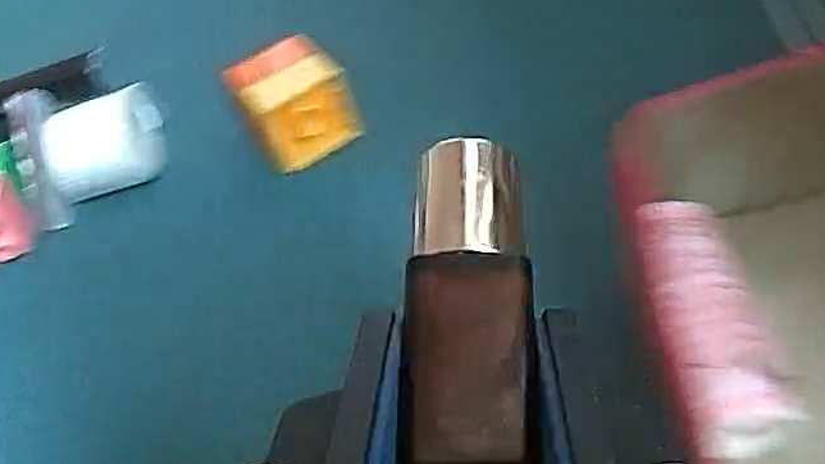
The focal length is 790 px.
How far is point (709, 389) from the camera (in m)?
0.17
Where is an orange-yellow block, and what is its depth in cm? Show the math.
Pixel: (290, 89)
Opposite edges: (266, 49), (330, 153)
Span in pixels = √((330 - 266)² + (153 - 49)²) = 122 px
Physical span ≈ 4.8 cm
Depth = focal length · physical span / span in pixels = 790 · 4.8 / 122 = 31.1 cm
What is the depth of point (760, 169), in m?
0.23
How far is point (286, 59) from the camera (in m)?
0.30
